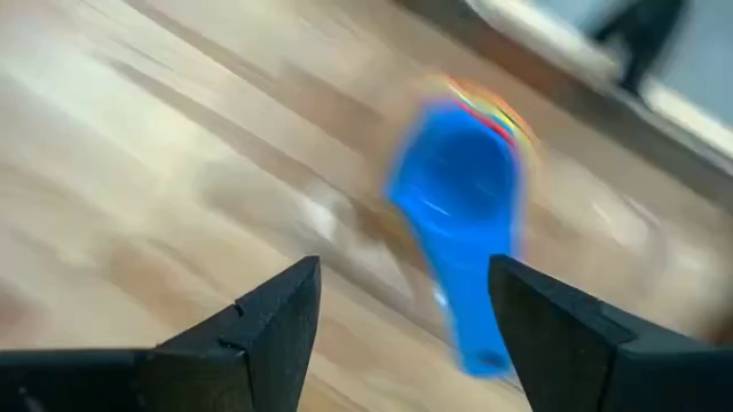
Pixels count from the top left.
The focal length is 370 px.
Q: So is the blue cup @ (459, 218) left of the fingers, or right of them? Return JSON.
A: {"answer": "right"}
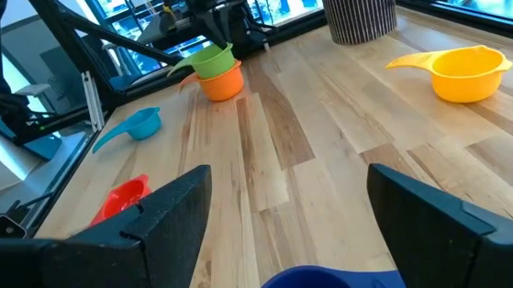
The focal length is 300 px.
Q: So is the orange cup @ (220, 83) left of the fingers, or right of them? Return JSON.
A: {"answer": "left"}
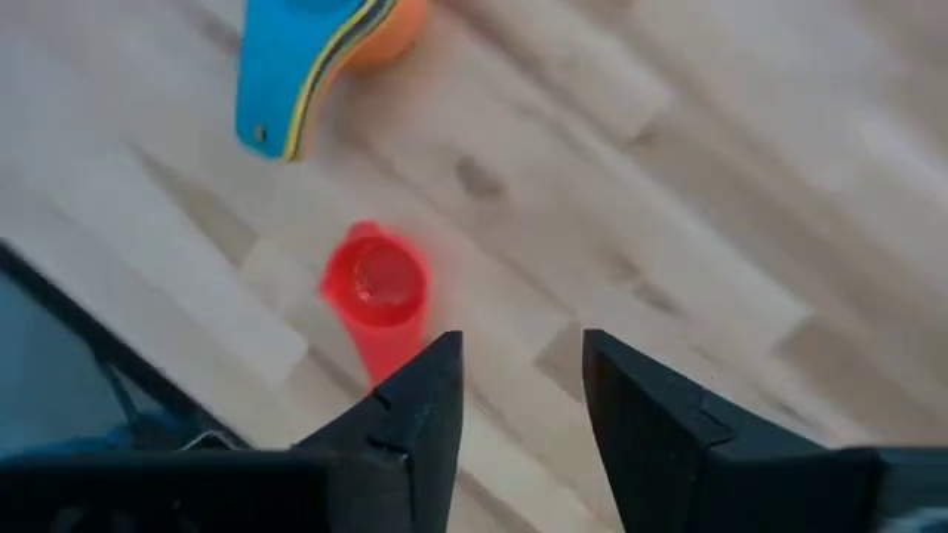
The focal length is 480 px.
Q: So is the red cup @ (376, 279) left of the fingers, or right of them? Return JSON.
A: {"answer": "left"}
